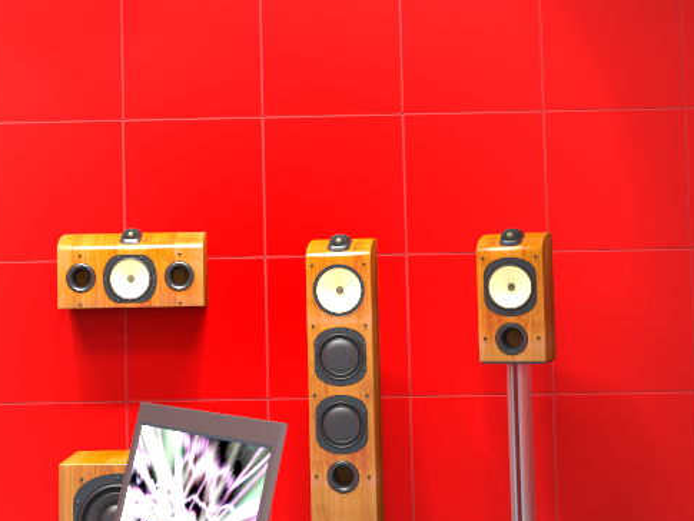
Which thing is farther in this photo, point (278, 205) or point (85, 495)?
point (278, 205)

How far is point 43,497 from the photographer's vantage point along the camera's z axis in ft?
14.5

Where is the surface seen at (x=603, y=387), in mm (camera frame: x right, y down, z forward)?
(893, 442, 4540)

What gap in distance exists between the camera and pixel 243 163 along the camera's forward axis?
4.50 metres

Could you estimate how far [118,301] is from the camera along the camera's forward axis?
4.23m

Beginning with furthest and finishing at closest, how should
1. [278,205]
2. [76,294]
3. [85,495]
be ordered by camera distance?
[278,205]
[76,294]
[85,495]

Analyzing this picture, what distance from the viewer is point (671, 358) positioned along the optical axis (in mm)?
4556

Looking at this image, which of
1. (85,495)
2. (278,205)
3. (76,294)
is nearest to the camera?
(85,495)

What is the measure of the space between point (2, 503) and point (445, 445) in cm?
157

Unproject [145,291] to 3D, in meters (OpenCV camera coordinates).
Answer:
(-0.68, 0.10, 4.23)

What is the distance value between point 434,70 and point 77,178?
133 centimetres

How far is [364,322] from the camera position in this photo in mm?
3962

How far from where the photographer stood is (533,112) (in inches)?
180

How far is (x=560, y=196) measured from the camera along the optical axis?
4554 millimetres

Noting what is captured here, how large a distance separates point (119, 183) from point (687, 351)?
2.09m

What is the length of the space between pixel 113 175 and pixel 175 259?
0.45 m

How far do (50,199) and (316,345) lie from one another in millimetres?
1177

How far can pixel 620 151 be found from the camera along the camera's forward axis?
4571 mm

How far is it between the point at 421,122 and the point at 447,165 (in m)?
0.18

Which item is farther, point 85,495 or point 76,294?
point 76,294

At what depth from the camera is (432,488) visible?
4494 mm

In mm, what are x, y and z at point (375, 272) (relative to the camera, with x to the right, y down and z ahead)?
(91, 38, 4112)

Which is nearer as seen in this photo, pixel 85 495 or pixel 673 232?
pixel 85 495
